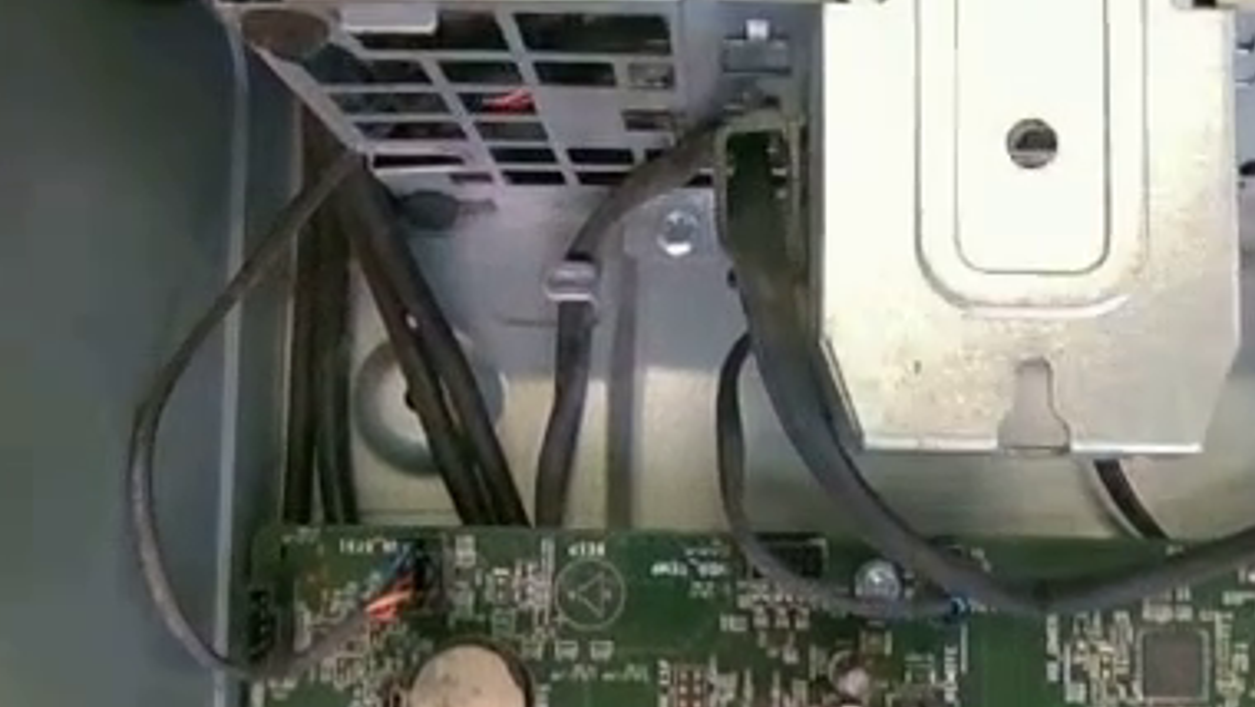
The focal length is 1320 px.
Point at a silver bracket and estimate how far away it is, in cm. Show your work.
Location: (1025, 117)
Edges: (820, 97), (1230, 97)
Apparent size = 1230 - 820 = 410 px
Real size: about 4.8 cm
Depth = focal length * real size / apparent size = 1320 * 4.8 / 410 = 15.5 cm
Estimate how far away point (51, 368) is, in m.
0.168
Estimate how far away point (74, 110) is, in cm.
17.3
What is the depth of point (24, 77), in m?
0.160
